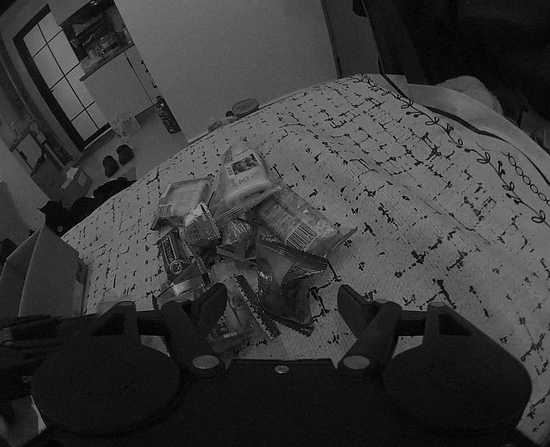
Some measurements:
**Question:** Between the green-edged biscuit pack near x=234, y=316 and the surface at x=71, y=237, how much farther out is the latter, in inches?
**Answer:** 7.7

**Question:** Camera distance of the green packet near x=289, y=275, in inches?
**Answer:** 6.2

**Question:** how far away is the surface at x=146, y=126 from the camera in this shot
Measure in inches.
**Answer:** 75.0

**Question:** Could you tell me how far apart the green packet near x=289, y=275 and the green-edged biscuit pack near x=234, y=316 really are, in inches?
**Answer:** 2.0

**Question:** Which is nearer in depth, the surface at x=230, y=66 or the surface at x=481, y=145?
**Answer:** surface at x=481, y=145

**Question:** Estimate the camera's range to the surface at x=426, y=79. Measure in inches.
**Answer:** 9.8

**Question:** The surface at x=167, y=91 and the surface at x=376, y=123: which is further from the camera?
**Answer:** surface at x=167, y=91

